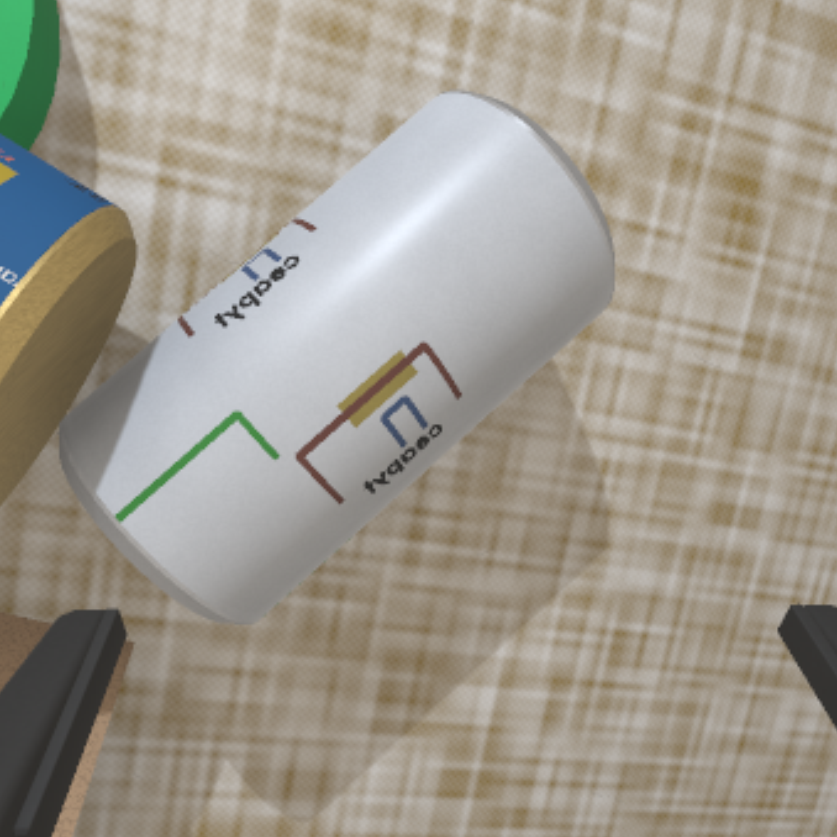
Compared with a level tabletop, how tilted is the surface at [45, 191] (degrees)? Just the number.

61

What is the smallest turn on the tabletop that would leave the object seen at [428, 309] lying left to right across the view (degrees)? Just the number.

40

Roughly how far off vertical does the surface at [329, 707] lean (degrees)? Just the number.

90

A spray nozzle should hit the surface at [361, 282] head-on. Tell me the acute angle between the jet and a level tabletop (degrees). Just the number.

66

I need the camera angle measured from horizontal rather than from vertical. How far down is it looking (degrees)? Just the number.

73

